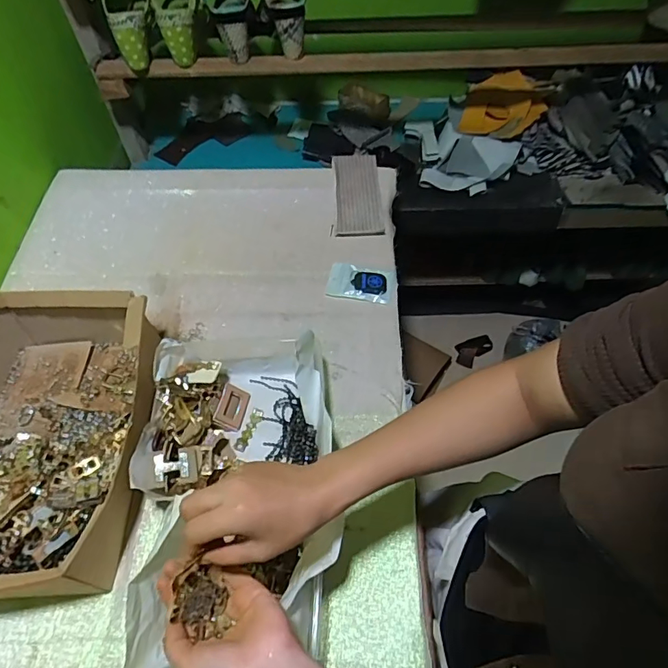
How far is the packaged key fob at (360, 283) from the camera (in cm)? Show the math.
Endpoints: (327, 278), (392, 289)
Actual span ~ 10.1 cm
Span in the image = sqrt((392 - 327)**2 + (289 - 278)**2) = 66 px
Focal length ~ 480 px
Depth = focal length * actual span / span in the image = 480 * 10.1 / 66 = 73.5 cm
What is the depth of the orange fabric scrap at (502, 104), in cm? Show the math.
Endpoints: (463, 108), (547, 108)
Actual span ~ 18.1 cm
Span in the image = 547 - 463 = 84 px
Depth = focal length * actual span / span in the image = 480 * 18.1 / 84 = 103.4 cm
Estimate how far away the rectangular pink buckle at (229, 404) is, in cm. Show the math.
Endpoints: (238, 387), (223, 429)
Actual span ~ 5.7 cm
Span in the image = sqrt((238 - 223)**2 + (429 - 387)**2) = 45 px
Depth = focal length * actual span / span in the image = 480 * 5.7 / 45 = 60.8 cm
